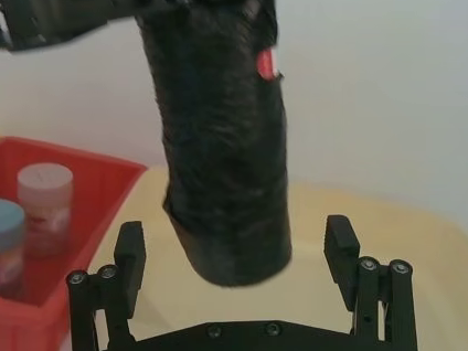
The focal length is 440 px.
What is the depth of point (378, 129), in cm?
49.3
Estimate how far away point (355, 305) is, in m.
0.139
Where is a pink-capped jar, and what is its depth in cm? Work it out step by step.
Location: (45, 183)
Edges: (45, 163), (45, 256)
Apparent span = 256 − 163 = 93 px
Actual span ≈ 8.9 cm
Distance from the camera = focal length × actual span / apparent span = 440 × 8.9 / 93 = 42.1 cm
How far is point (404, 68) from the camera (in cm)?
45.9
